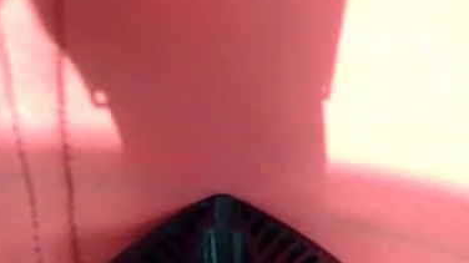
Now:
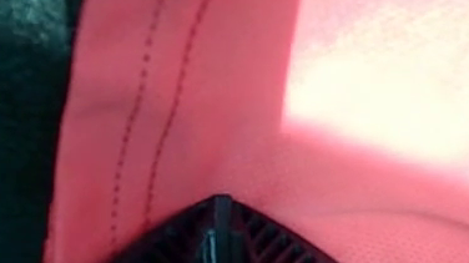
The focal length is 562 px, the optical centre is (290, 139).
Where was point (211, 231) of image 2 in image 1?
on the gripper
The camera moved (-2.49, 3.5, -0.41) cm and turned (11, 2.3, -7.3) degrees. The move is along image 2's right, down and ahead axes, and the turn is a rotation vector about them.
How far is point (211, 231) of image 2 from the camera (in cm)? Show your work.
Match in image 1: it moves with the camera, so can't triangulate
Depth ~ 11.7 cm
